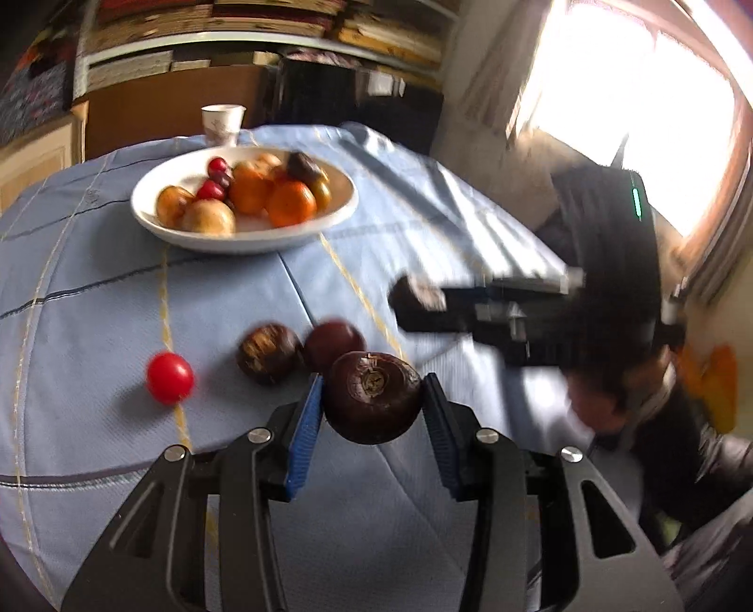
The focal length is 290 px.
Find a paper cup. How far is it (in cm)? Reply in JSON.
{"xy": [220, 120], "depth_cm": 34.5}
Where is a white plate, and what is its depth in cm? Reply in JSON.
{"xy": [254, 234], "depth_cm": 20.1}
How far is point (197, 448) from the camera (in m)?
0.124
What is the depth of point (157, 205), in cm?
19.7
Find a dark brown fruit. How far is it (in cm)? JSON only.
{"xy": [372, 391], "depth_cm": 11.1}
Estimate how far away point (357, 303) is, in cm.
23.3
